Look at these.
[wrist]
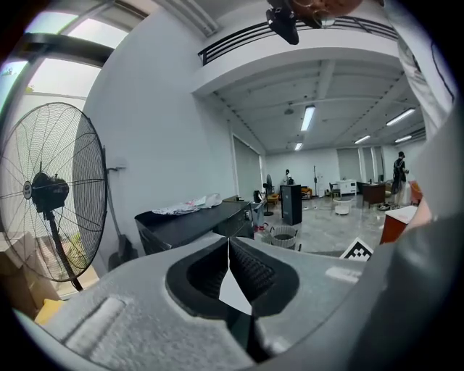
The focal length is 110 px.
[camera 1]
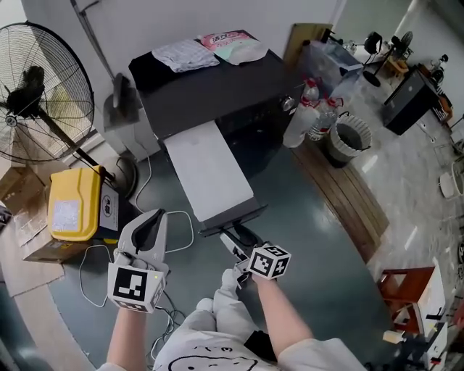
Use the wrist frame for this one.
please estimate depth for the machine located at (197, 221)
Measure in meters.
0.470 m.
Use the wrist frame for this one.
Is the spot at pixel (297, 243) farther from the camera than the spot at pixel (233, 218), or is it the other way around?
The spot at pixel (297, 243).
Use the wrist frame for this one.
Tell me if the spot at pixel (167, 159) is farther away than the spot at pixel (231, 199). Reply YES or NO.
NO.
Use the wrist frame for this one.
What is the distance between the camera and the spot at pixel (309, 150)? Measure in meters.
4.523 m.
